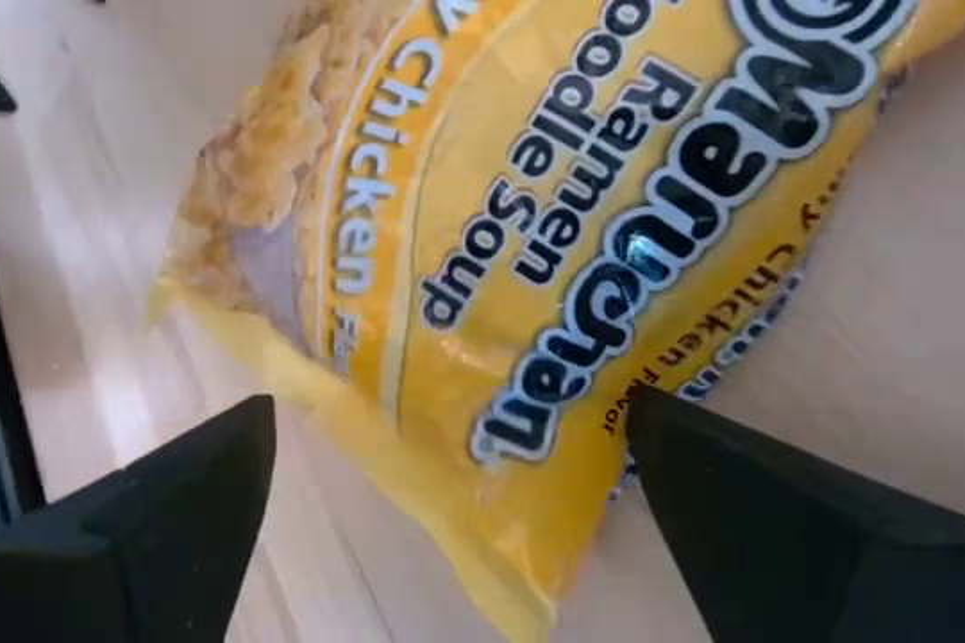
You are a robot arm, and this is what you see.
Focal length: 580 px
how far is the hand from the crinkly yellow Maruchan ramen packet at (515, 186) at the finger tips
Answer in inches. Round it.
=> 2 in.
